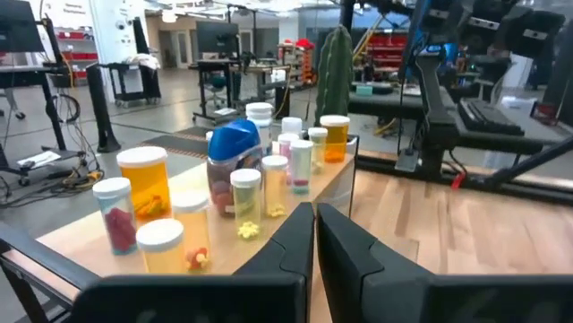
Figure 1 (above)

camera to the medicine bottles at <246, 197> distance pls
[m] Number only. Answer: 0.3
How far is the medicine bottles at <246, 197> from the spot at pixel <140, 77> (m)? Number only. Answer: 5.7
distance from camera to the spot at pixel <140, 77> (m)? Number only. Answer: 5.1
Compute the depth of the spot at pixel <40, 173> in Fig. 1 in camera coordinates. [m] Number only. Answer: 2.6
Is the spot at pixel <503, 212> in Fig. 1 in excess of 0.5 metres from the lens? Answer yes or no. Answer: yes
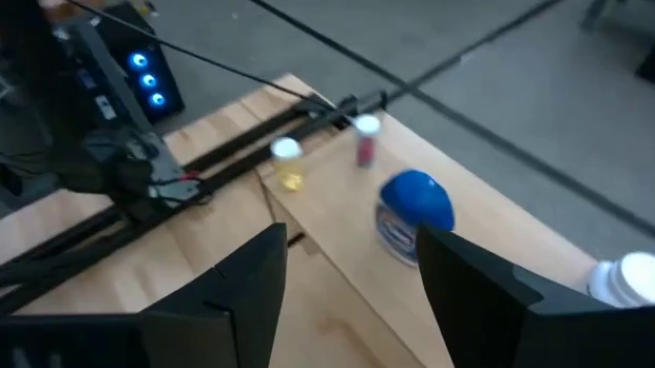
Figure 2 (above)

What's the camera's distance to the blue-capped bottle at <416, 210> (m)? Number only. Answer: 0.3
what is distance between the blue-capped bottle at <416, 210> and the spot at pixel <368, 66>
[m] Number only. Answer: 2.1
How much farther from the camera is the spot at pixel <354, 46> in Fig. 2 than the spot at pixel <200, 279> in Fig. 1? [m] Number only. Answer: 2.4
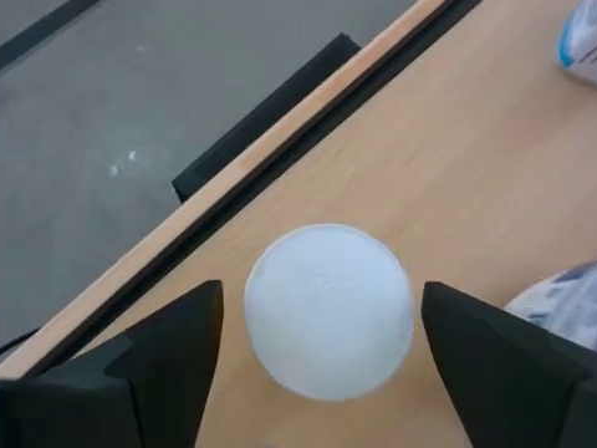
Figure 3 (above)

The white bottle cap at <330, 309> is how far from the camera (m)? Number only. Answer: 0.1
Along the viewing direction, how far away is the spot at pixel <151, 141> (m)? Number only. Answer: 1.2
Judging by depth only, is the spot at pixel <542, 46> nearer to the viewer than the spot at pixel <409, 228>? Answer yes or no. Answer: no
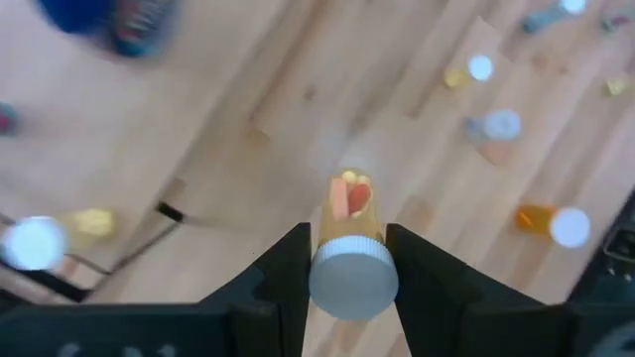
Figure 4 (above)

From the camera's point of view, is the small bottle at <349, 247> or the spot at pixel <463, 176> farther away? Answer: spot at pixel <463, 176>
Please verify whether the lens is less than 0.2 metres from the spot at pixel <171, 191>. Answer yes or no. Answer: no
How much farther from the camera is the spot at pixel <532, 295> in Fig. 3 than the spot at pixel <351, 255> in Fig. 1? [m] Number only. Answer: 0.1
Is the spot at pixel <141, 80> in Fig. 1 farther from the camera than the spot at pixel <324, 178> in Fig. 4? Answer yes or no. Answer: yes
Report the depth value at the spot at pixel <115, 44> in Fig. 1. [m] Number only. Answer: 4.8
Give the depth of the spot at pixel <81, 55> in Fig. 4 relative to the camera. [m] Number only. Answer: 0.2
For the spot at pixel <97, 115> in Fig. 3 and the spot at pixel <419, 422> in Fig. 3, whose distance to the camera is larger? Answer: spot at pixel <97, 115> in Fig. 3
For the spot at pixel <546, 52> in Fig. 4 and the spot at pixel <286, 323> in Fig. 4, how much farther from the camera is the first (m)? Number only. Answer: 0.3
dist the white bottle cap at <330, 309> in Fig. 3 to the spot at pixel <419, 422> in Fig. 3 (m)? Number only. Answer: 0.1
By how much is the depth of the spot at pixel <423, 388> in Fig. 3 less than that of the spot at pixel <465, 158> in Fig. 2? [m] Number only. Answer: 1.5
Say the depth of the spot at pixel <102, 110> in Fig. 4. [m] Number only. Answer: 0.2
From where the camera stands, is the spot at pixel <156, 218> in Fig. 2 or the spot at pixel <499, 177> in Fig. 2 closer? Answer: spot at pixel <156, 218> in Fig. 2
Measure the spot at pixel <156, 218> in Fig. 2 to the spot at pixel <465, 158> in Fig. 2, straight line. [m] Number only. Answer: 1.5
